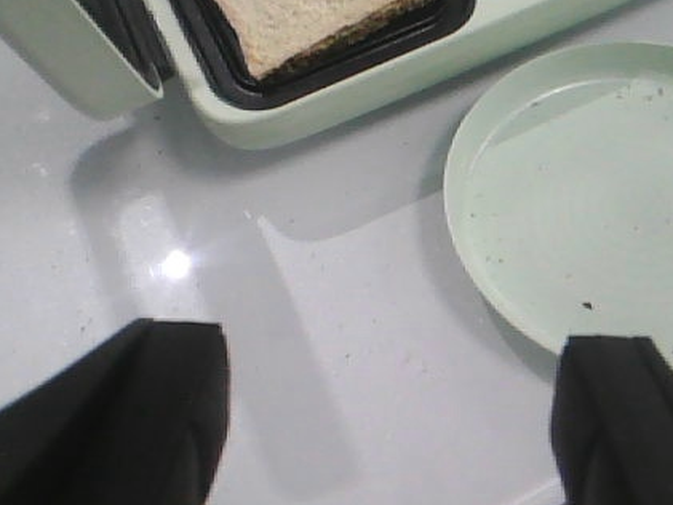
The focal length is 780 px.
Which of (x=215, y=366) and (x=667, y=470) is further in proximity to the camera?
(x=215, y=366)

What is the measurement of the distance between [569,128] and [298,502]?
222mm

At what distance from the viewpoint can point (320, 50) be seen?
1.173ft

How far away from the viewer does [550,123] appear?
396mm

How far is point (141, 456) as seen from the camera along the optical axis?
3.44 inches

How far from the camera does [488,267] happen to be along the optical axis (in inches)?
14.36

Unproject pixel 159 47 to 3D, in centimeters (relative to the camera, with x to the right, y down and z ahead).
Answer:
(-8.2, -9.5, 36.7)

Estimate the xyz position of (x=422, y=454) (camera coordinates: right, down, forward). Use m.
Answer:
(0.037, 0.085, 0.337)

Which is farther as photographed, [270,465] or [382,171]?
[382,171]

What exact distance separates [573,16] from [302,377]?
0.23 m

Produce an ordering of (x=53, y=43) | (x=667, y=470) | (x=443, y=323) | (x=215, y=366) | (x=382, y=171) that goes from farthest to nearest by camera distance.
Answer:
(x=382, y=171), (x=443, y=323), (x=53, y=43), (x=215, y=366), (x=667, y=470)

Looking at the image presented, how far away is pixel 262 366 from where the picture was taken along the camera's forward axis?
0.36 m

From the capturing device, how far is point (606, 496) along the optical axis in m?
0.09

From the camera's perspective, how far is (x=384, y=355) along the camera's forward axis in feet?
1.17

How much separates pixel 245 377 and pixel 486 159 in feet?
0.52

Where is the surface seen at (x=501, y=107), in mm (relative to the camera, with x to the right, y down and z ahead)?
(85, -75, 397)

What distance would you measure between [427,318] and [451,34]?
0.13 m

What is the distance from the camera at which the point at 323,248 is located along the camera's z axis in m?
0.39

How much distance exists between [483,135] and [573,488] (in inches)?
12.16

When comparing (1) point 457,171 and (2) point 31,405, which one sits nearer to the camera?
(2) point 31,405

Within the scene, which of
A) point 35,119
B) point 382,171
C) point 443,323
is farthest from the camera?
point 35,119

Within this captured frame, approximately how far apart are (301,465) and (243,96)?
0.16 metres

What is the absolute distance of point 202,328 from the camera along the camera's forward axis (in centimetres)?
11.4
